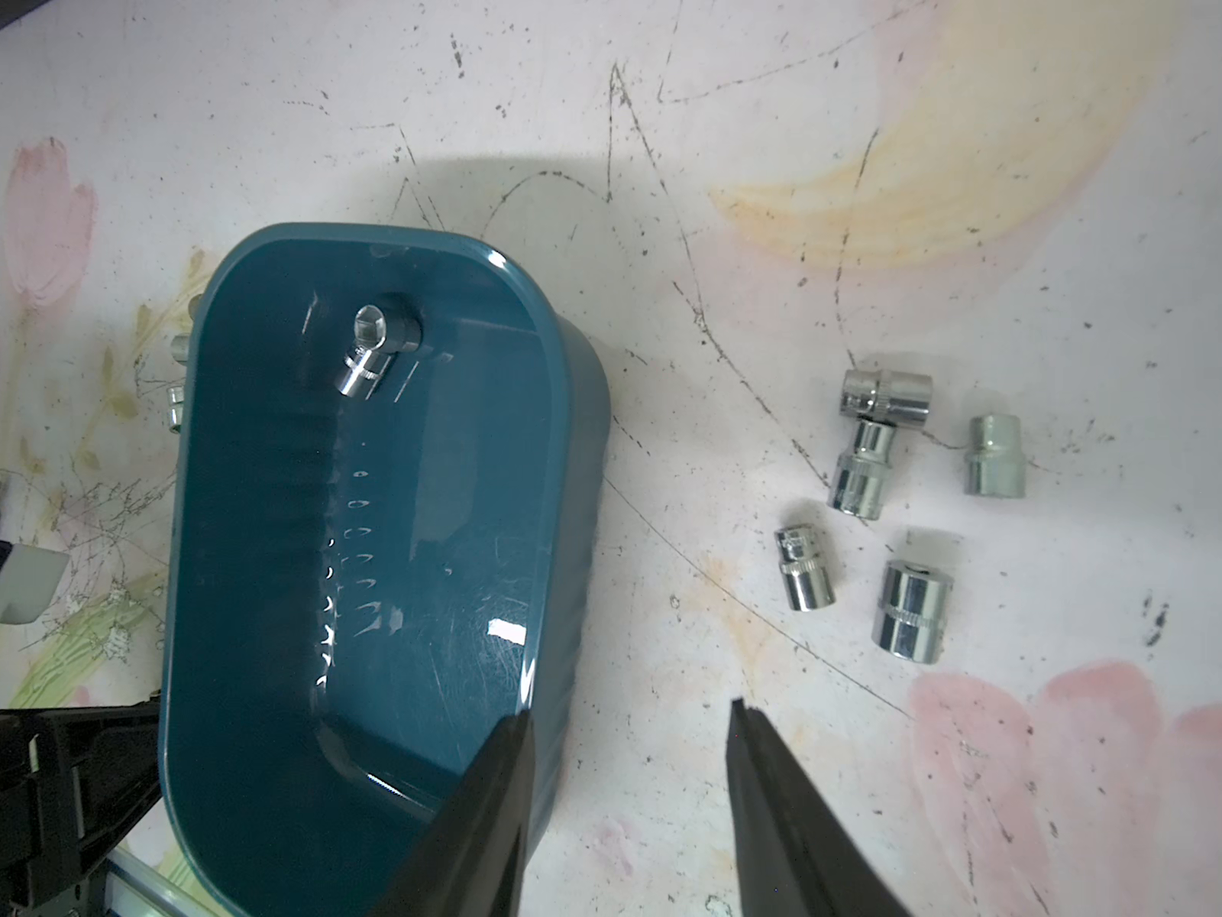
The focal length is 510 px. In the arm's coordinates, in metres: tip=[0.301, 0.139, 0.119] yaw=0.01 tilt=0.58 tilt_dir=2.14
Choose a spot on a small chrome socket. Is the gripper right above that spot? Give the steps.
Small chrome socket: pixel (802, 562)
Going straight down, the gripper lands at: (719, 596)
Error right in the image ≈ 0.030 m
Error up in the image ≈ 0.018 m
Image right, in the arm's axes = (cos(yaw), sin(yaw)) = (cos(0.01), sin(0.01)) = (1.000, 0.010)
Image up, in the arm's axes = (-sin(yaw), cos(yaw)) = (-0.010, 1.000)
Move = error right × image right + error up × image up = 0.030 × (1.000, 0.010) + 0.018 × (-0.010, 1.000) = (0.030, 0.018) m
Goal = tip + move = (0.301, 0.139) + (0.030, 0.018) = (0.331, 0.157) m
Length of the move = √(0.030² + 0.018²) = 0.035 m
Lined up (within 0.02 m)? 0.035 ≥ 0.02, so no
